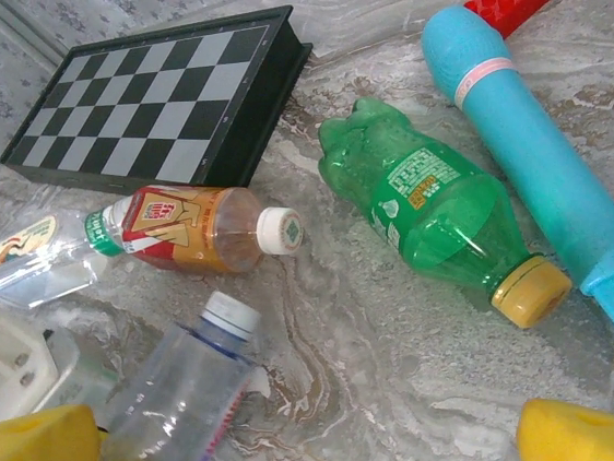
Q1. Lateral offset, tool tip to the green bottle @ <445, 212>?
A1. Right: 6.5 centimeters

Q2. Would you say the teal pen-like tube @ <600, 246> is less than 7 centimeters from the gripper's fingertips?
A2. No

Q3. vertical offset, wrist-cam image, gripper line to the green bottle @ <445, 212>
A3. Up: 0.9 centimeters

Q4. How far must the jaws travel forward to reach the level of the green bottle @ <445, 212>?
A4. 11.8 centimeters

